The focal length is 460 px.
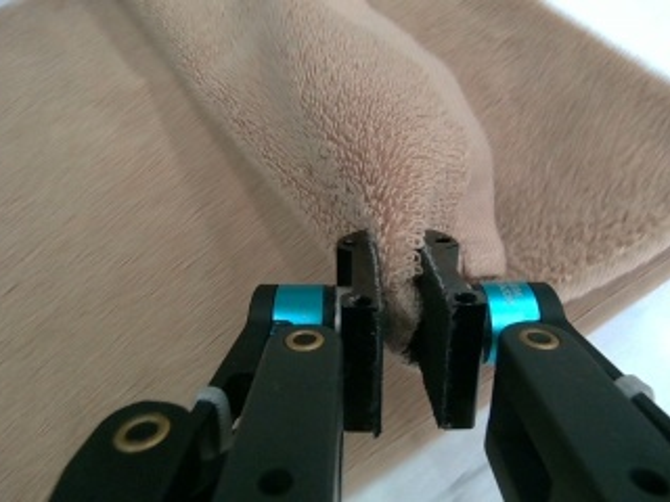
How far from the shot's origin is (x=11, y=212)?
0.695 feet

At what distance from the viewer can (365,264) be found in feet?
0.30

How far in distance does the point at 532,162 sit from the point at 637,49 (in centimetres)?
9.2

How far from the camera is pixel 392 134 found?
14.5 cm

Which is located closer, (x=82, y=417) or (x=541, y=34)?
(x=82, y=417)

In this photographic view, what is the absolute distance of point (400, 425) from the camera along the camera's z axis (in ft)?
0.47

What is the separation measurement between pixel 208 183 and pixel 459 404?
0.16 metres

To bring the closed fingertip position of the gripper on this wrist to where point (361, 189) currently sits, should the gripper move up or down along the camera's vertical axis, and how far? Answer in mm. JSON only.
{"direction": "up", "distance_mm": 24}

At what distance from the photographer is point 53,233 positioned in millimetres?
202

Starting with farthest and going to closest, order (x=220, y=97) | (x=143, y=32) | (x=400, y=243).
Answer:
(x=143, y=32)
(x=220, y=97)
(x=400, y=243)

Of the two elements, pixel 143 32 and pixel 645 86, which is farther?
pixel 143 32

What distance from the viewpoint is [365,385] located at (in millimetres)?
82

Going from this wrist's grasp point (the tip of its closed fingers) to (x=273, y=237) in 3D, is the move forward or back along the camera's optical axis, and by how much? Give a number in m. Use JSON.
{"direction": "forward", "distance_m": 0.073}

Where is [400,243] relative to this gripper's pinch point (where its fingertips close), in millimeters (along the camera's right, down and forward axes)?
(5, -8, 1)

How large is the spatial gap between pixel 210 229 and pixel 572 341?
0.15 m

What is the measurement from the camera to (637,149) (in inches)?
6.54

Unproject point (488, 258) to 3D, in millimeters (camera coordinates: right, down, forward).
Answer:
(49, 2, 144)

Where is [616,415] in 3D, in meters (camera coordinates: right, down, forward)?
(0.033, 0.019, 0.053)

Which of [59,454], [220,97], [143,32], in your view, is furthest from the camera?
[143,32]

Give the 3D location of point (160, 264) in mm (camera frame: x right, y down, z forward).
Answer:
(-71, 6, 186)

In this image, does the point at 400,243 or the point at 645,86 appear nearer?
the point at 400,243

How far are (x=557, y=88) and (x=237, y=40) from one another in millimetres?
139

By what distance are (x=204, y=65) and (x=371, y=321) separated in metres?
0.16

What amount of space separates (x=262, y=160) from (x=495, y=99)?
4.22 inches

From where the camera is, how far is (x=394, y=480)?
13.9 centimetres

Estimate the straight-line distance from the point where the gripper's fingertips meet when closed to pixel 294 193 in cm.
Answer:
6.0

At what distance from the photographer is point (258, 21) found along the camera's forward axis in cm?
19.2
